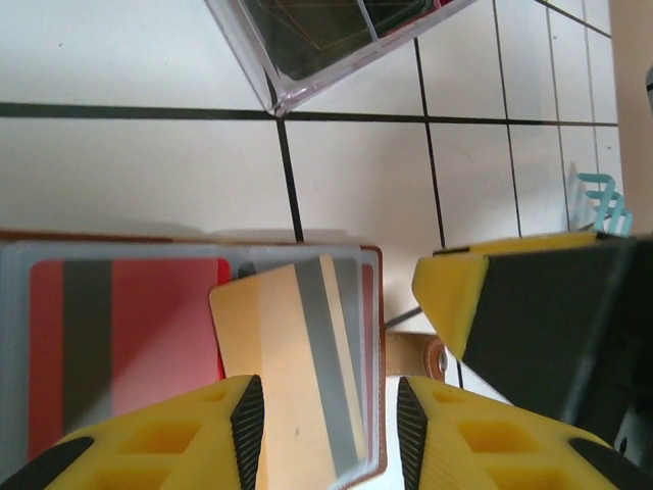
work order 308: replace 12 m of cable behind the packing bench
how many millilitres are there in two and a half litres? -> there are 2500 millilitres in two and a half litres.
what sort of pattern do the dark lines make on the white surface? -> a grid, like tiles
At what distance from the camera does point (647,360) appear? No need to be exact. Tell me briefly. -> 11 cm from the camera.
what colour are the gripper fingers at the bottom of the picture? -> they're yellow with black parts.
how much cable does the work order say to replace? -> it says to replace 12 m of cable.
What's farther from the viewpoint: the tan-orange card at (297,357) or the red card at (123,338)? Answer in a sentence. -> I think the tan-orange card.
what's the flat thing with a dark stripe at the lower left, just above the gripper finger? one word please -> card
What distance is there between the red card at (123,338) and the tan-orange card at (297,357)? No need to be exact. Answer in a sentence. -> It comes to 6 cm.
which one is more distant point (509,425) or point (65,157)
Answer in a sentence. -> Point (65,157) is further.
